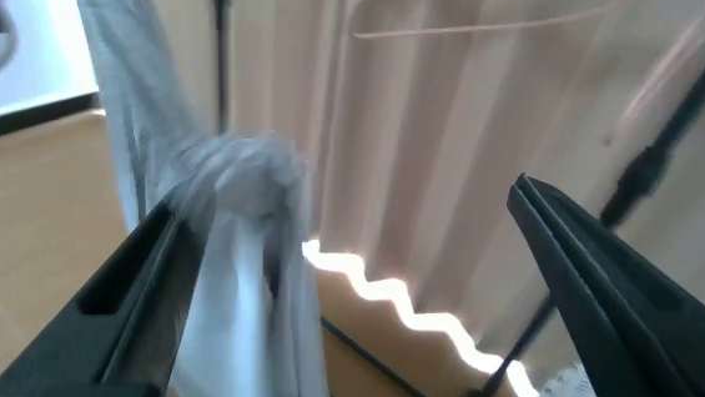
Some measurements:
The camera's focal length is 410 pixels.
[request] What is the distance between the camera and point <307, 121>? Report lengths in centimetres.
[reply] 106.3 centimetres.
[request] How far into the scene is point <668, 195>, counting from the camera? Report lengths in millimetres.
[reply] Close to 736 millimetres.
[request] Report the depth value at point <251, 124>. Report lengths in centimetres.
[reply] Maybe 118.4 centimetres.
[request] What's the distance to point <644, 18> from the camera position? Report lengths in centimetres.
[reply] About 62.6 centimetres.
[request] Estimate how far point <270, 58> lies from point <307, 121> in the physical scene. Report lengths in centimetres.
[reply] Just about 18.0 centimetres.
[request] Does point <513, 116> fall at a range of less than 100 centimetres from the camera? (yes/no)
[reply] Yes.
